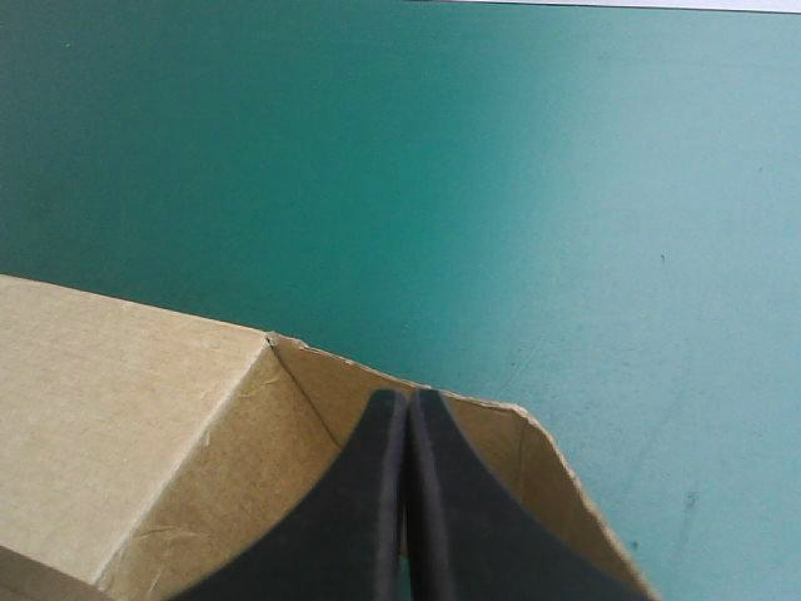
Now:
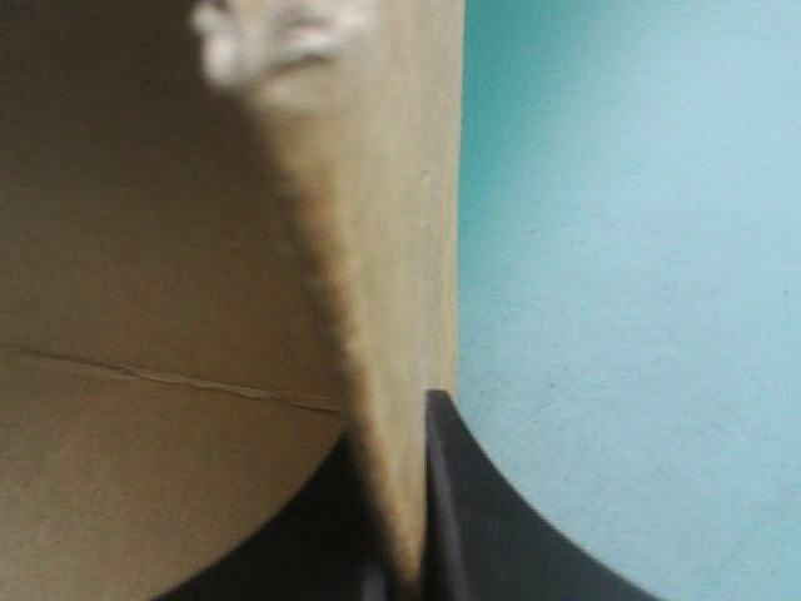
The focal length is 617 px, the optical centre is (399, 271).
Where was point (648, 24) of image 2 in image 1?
[538, 72]
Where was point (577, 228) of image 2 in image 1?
[511, 248]
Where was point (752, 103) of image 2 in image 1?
[624, 114]
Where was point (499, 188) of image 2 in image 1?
[453, 233]
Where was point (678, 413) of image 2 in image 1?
[599, 361]
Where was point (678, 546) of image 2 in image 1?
[610, 449]
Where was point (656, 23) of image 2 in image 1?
[544, 69]
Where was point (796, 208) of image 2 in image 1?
[665, 190]
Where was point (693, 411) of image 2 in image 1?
[609, 357]
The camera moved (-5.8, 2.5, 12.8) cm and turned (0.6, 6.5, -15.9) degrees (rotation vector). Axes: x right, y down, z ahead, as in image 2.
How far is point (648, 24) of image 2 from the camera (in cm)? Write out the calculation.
Match in image 1: (538, 72)
Lens distortion: small
Without the rotation = (538, 72) rotated by (-0.6, -6.5, 15.9) degrees = (513, 119)
Parallax in x = 513 - 648 = -135 px
Pixels from centre = 513 - 399 = 114 px
Depth = (focal length * move right - pixels from centre * move ahead) / parallax = (617 * (-5.8) - 114 * 12.8) / (-135) = (-3578.6 - 1459.2) / (-135) = -5037.8 / (-135) = 37.3 cm
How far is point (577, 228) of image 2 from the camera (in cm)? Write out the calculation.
Match in image 1: (511, 248)
Lens distortion: small
Without the rotation = (511, 248) rotated by (-0.6, -6.5, 15.9) degrees = (442, 276)
Parallax in x = 442 - 577 = -135 px
Pixels from centre = 442 - 399 = 43 px
Depth = (focal length * move right - pixels from centre * move ahead) / parallax = (617 * (-5.8) - 43 * 12.8) / (-135) = (-3578.6 - 550.4) / (-135) = -4129 / (-135) = 30.6 cm
